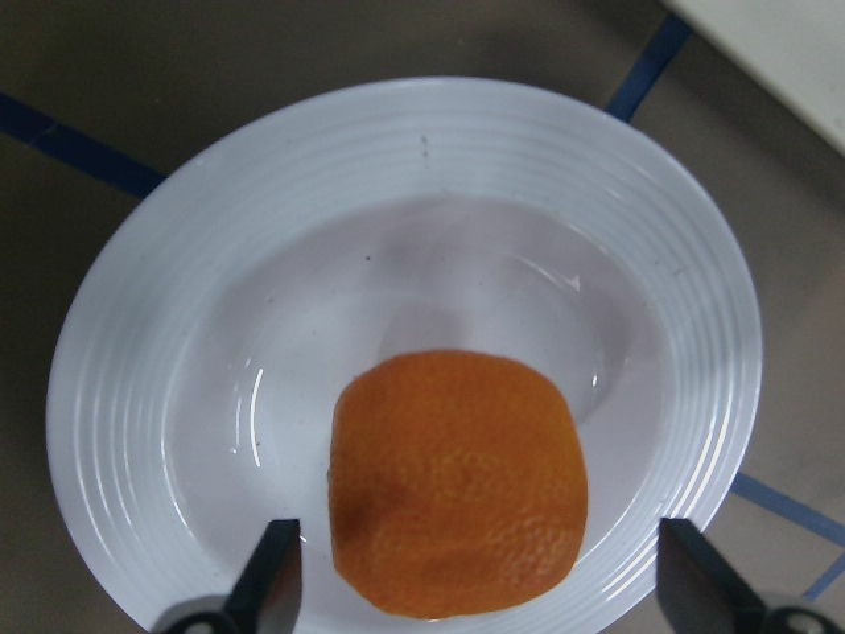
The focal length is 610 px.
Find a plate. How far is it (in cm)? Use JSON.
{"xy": [147, 304], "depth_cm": 16.9}
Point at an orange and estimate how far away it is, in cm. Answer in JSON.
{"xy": [456, 484], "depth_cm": 16.4}
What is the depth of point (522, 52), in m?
0.194
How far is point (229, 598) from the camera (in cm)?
11.4
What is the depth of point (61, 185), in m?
0.182
